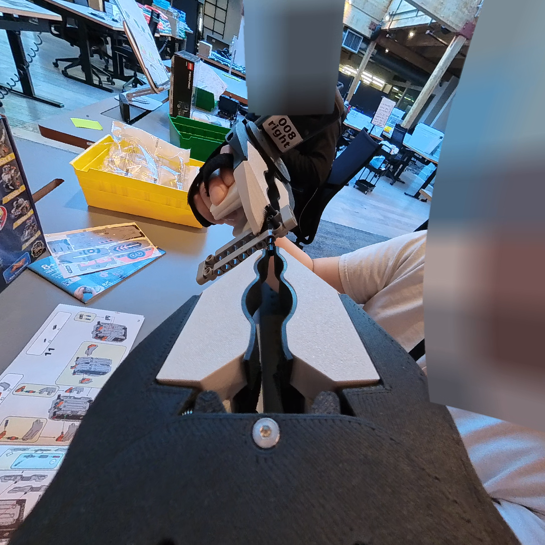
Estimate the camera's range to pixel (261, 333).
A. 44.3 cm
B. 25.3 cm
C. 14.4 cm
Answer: A.
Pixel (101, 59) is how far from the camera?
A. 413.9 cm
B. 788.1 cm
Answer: A.
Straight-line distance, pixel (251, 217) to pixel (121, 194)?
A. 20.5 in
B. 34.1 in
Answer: A.
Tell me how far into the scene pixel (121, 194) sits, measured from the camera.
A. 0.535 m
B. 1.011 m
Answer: A.
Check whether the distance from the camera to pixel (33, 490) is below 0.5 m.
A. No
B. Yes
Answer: B.
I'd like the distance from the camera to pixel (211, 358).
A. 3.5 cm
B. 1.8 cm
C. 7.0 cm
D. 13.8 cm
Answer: C.
